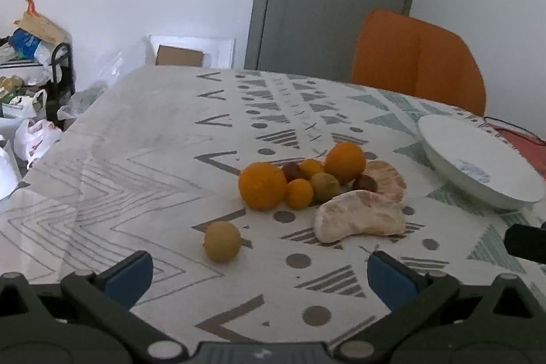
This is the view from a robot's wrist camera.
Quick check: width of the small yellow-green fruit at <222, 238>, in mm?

25 millimeters

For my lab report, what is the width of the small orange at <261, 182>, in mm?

38 millimeters

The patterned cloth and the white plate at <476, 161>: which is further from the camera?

The white plate

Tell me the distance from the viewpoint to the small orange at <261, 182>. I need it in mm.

257 millimeters

